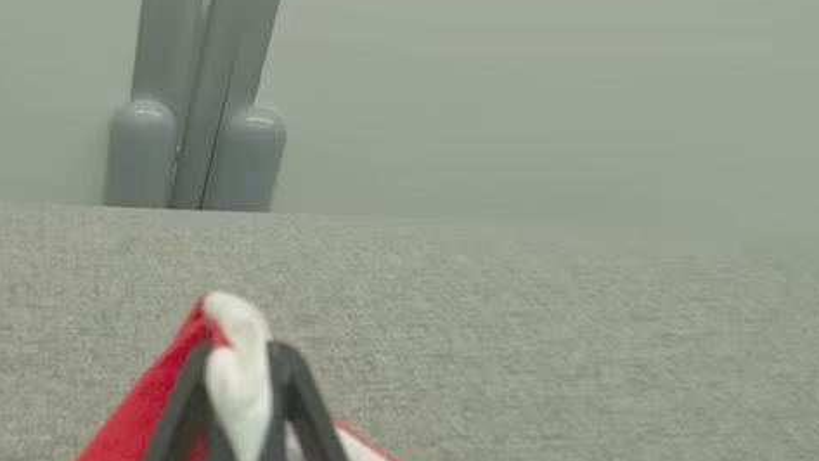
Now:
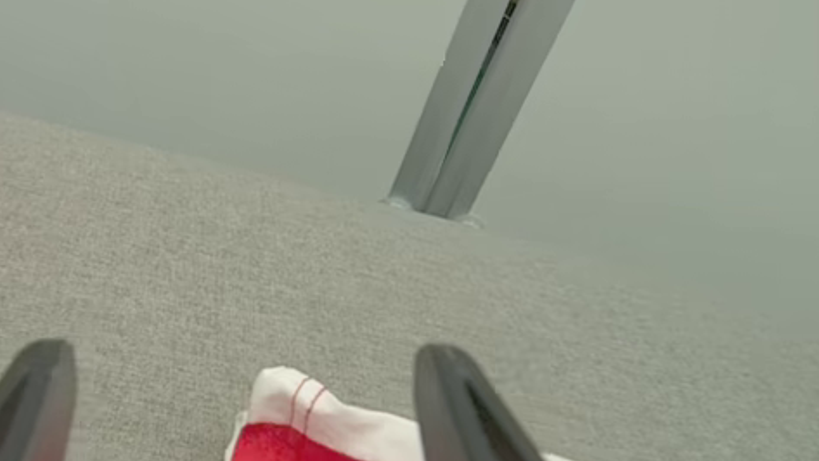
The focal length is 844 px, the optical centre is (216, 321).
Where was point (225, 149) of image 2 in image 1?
out of view
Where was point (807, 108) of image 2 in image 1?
out of view
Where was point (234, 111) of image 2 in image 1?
out of view
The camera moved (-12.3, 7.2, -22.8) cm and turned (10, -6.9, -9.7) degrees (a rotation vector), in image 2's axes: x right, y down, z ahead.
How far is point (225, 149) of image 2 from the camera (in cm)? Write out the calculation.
In image 1: out of view, so can't triangulate
Depth ≈ 71.8 cm
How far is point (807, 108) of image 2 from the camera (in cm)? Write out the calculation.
In image 1: out of view, so can't triangulate
Depth ≈ 66.8 cm
